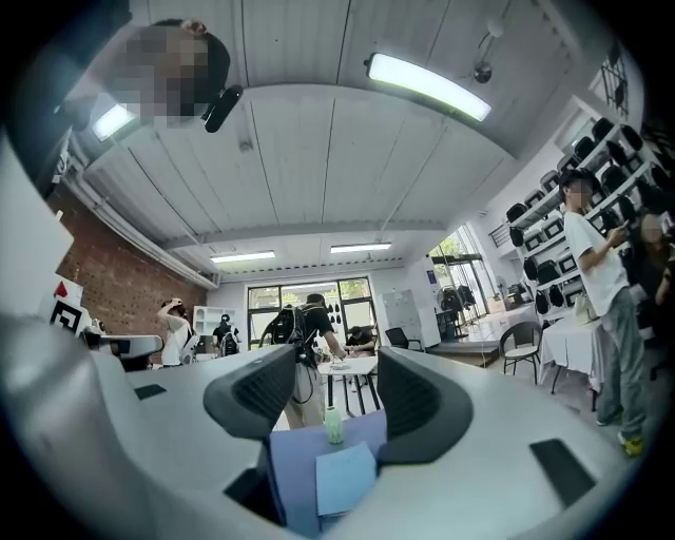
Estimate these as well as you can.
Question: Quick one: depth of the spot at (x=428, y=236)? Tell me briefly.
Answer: 3.52 meters or so.

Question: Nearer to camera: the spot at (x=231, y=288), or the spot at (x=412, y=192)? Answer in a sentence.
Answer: The spot at (x=412, y=192) is nearer.

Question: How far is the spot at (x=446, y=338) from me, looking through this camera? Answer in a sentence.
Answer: The camera is 3.86 meters from the spot at (x=446, y=338).

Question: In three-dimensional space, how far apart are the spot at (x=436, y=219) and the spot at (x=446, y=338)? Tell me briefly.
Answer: 3.34 meters

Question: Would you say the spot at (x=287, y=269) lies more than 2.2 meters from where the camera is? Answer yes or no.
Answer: Yes

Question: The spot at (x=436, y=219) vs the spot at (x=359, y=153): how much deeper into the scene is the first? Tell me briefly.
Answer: 1.37 meters farther.

